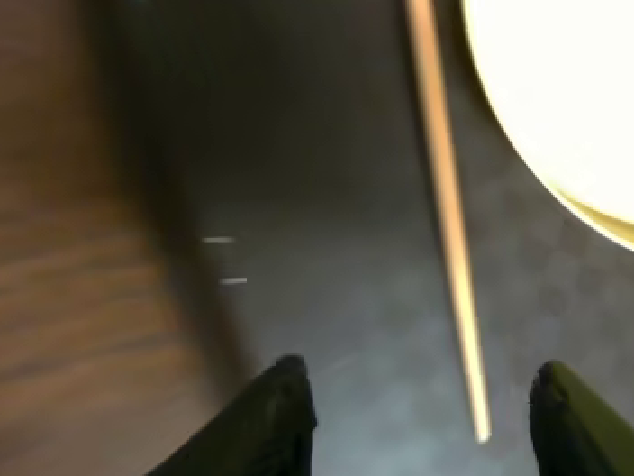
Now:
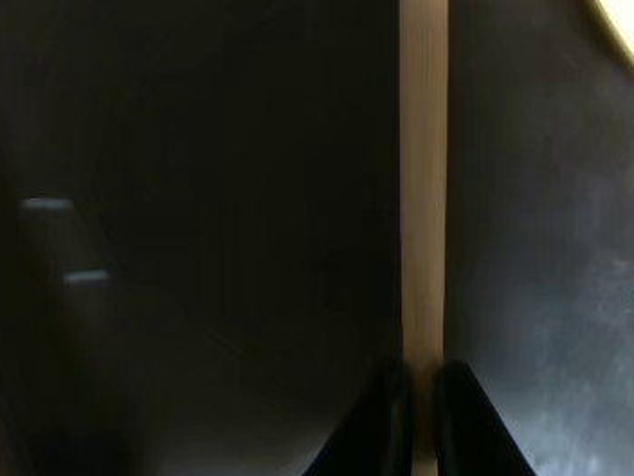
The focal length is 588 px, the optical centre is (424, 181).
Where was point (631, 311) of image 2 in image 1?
[528, 301]
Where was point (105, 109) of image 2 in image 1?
[244, 188]
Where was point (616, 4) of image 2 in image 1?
[516, 137]
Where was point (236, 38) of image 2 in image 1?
[317, 151]
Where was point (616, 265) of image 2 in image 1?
[520, 276]
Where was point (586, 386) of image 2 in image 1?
[505, 344]
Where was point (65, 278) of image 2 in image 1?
[218, 282]
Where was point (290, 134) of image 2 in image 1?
[345, 203]
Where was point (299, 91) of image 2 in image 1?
[350, 180]
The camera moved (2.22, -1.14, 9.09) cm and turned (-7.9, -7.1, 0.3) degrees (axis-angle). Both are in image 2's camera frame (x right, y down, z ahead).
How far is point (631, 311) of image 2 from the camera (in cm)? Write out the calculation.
In image 1: (528, 301)
Lens distortion: small
With the camera's turn undone = (528, 301) rotated by (7.9, 7.1, -0.3) degrees = (603, 220)
Parallax in y = 220 - 311 = -91 px
Pixels from centre = 220 - 181 = 39 px
Depth = (focal length · move down - pixels from centre · move ahead) / parallax = (588 · (-1.14) - 39 · 9.09) / (-91) = (-670.32 - 354.51) / (-91) = -1024.83 / (-91) = 11.3 cm
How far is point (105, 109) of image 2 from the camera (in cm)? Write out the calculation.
In image 1: (244, 188)
Lens distortion: small
With the camera's turn undone = (244, 188) rotated by (7.9, 7.1, -0.3) degrees = (320, 108)
Parallax in x = 320 - 105 = 215 px
Pixels from centre = 320 - 424 = -104 px
Depth = (focal length · move right - pixels from centre · move ahead) / parallax = (588 · 2.22 - (-104) · 9.09) / 215 = (1305.36 - (-945.36)) / 215 = 2250.72 / 215 = 10.5 cm
